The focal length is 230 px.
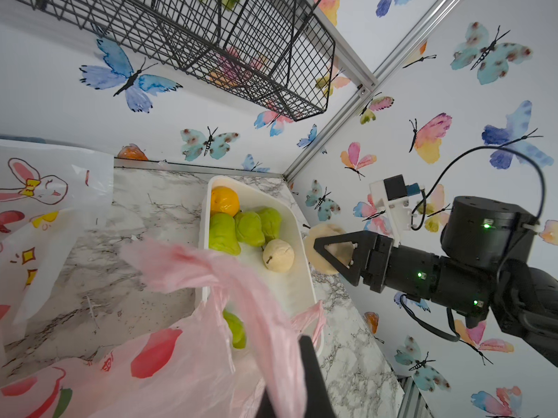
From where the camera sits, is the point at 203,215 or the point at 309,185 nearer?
the point at 203,215

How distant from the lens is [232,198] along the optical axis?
0.51m

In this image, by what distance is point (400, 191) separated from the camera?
28.4 cm

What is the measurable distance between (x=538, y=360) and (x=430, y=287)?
56.3cm

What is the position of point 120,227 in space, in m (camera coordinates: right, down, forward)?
(-0.260, 0.030, 0.397)

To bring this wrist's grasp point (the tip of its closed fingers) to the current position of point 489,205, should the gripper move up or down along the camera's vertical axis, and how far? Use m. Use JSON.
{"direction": "up", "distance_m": 0.055}

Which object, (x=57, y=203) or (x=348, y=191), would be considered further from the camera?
(x=348, y=191)

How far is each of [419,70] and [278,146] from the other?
0.43 metres

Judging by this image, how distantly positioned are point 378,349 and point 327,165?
0.56 meters

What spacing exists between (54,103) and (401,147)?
2.460 ft

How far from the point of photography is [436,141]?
2.003 ft

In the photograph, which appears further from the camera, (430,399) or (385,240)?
(430,399)

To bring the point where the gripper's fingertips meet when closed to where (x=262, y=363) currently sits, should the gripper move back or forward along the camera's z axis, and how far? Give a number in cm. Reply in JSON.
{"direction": "back", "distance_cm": 1.8}

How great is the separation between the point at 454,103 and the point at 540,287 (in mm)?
543

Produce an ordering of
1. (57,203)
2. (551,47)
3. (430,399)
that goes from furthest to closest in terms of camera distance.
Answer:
(430,399) → (551,47) → (57,203)

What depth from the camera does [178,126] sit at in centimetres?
50.4

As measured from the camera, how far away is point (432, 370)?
643 mm

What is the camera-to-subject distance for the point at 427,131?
623 mm

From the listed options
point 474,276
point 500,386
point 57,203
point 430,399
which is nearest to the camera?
point 474,276

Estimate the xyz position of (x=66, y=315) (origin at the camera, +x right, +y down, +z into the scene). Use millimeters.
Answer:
(-261, 123, 299)

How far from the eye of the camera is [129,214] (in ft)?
1.38

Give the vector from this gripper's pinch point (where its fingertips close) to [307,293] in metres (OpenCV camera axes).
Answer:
(0.059, 0.119, 0.405)

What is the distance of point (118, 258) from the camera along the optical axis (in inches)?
14.56

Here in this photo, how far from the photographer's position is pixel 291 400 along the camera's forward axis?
62 mm

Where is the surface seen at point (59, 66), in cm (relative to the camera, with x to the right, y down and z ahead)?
(-29.6, -18.0, 33.4)

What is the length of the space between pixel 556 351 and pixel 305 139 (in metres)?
0.70

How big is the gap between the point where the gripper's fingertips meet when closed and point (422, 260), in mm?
221
